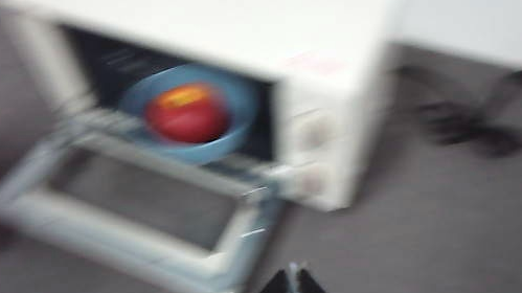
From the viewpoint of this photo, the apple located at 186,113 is 45.5 cm away.
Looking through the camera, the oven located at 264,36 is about 43.9 cm away.
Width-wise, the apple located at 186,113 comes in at 7.5 cm.
